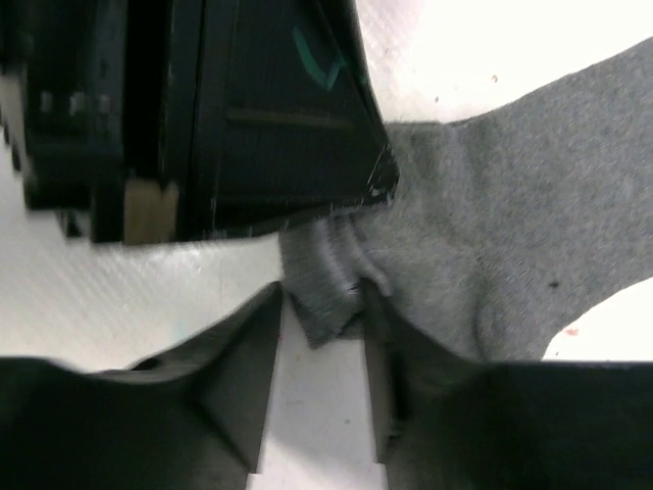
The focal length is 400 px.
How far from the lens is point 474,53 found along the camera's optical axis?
0.479 ft

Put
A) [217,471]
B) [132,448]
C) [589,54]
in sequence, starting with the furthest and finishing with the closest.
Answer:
1. [589,54]
2. [217,471]
3. [132,448]

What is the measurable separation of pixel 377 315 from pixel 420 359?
0.030 meters

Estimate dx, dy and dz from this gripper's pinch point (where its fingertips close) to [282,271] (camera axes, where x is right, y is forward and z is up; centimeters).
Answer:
(-1.4, 0.3, 0.9)

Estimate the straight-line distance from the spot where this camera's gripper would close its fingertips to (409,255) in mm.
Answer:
37

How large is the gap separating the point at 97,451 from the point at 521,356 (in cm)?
15.5

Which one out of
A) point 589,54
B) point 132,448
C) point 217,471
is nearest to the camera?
point 132,448

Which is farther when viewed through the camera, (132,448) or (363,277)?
(363,277)

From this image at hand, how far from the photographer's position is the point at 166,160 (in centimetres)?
6.8

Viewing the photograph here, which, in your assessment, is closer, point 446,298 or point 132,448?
point 132,448

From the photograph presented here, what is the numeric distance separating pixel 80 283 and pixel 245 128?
0.109 metres

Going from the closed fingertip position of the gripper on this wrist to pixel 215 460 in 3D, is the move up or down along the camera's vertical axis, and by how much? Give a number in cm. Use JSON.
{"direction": "down", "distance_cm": 2.0}

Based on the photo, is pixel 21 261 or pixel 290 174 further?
pixel 21 261

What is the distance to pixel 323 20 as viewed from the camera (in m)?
0.089

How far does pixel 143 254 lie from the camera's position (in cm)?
15.0

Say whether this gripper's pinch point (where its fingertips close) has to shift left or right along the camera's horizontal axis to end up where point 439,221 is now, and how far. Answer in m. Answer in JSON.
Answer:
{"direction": "right", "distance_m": 0.046}

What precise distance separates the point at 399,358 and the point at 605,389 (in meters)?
0.049

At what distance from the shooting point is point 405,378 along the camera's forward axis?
2.60 inches

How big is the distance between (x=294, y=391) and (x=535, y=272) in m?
0.105

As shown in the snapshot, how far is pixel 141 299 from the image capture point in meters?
0.152

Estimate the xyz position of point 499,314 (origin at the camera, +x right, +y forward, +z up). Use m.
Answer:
(0.065, 0.156, -0.027)

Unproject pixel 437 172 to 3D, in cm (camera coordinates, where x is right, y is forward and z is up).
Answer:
(3.9, 14.8, 2.7)

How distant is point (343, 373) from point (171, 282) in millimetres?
75

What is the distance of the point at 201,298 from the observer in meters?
0.153

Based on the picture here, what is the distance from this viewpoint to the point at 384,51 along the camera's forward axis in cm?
14.5

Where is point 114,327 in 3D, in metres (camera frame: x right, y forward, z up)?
(-0.083, 0.153, -0.031)

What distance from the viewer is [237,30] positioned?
7.4cm
